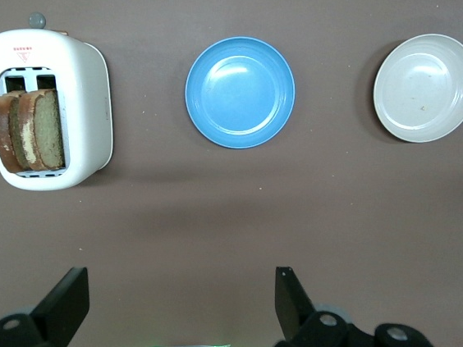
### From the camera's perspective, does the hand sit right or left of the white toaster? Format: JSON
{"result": "right"}

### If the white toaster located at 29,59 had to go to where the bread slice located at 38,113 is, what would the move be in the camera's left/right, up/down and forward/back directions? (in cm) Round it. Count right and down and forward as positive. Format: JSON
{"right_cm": 3, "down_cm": 7, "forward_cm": -3}

